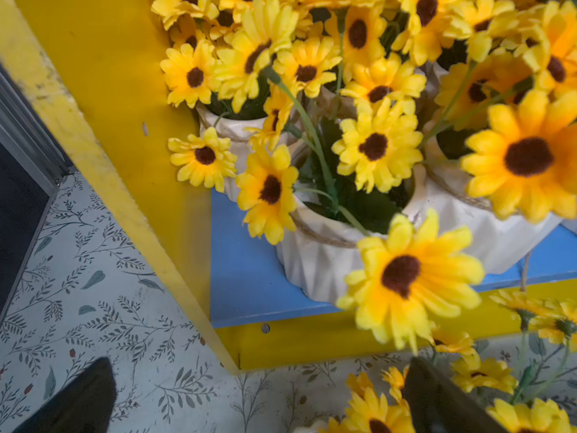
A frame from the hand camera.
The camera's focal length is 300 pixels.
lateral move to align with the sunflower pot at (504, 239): right by 139 mm
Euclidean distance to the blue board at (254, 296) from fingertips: 120 mm
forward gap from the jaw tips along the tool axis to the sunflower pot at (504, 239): 79 mm
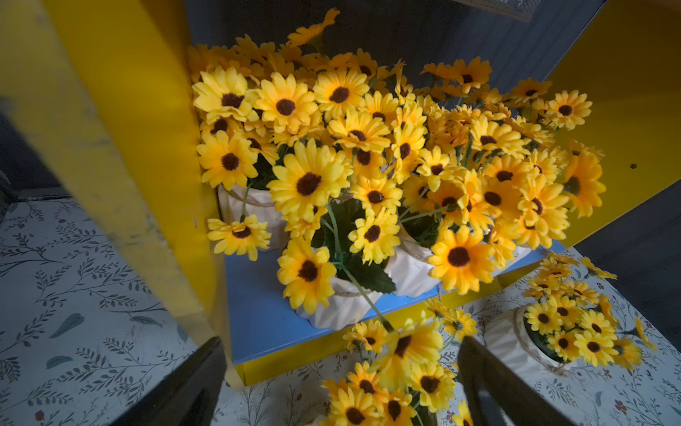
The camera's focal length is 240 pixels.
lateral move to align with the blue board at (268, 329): left by 64 mm
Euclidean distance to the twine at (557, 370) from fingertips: 408 mm
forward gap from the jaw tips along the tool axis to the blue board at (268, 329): 84 mm
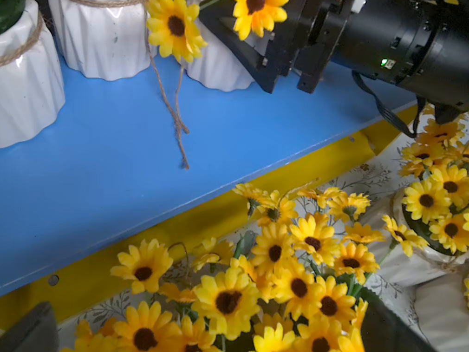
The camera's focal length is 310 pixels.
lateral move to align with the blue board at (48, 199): left by 109 mm
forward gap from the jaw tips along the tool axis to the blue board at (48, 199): 111 mm
